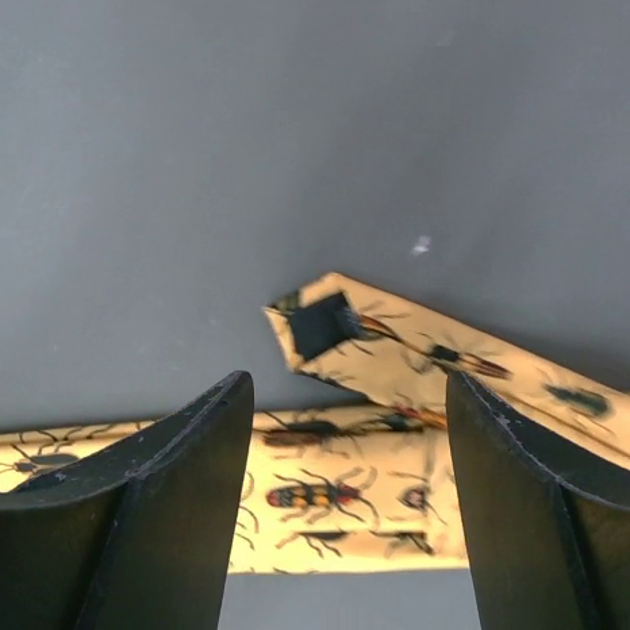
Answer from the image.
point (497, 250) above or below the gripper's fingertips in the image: Above.
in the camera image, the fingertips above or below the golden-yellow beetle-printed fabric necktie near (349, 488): Above.
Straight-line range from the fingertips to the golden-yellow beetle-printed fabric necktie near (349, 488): 4.4 centimetres.
